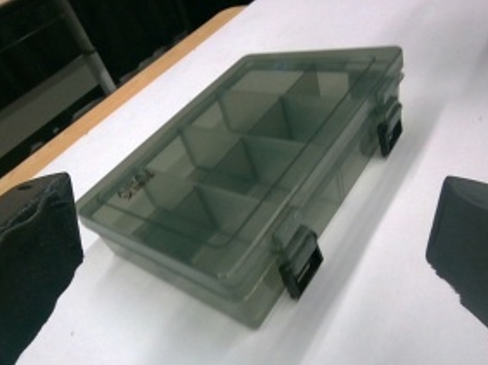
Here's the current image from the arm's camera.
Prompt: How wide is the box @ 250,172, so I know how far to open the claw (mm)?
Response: 206 millimetres.

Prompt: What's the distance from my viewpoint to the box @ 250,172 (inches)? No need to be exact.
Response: 10 inches.

